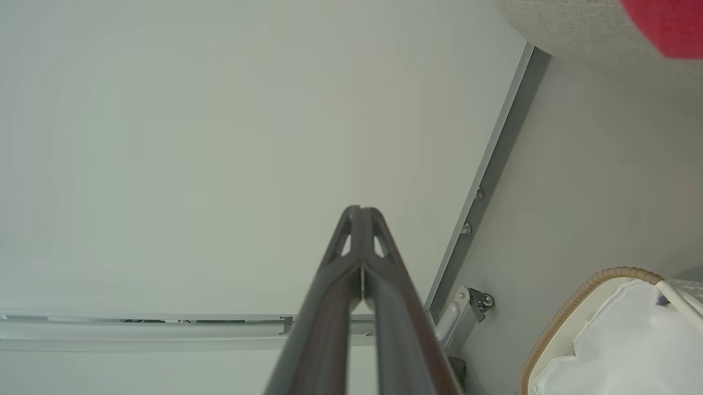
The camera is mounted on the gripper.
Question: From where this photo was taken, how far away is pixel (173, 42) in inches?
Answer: 20.2 inches

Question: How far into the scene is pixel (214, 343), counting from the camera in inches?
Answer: 29.7 inches

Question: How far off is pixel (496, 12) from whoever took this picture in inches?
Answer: 21.7 inches

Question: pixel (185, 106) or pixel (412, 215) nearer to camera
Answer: Pixel (185, 106)

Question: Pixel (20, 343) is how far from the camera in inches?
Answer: 26.6 inches

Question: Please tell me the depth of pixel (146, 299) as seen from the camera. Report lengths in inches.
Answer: 31.4 inches

